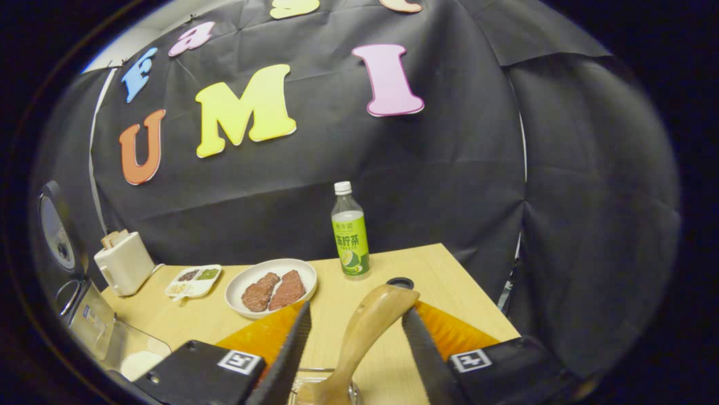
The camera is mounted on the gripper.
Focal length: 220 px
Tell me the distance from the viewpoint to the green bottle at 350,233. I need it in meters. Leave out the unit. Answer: 0.375
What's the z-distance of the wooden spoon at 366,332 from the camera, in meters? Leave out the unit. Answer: 0.100
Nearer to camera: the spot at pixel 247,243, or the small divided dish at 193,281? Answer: small divided dish at 193,281
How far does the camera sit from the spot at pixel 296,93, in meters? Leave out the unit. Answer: 0.536
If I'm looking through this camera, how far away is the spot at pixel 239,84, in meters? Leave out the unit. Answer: 0.516
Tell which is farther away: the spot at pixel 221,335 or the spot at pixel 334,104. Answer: spot at pixel 334,104
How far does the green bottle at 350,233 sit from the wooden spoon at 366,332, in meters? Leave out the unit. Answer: 0.276
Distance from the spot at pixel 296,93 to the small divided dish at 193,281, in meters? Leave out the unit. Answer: 0.641
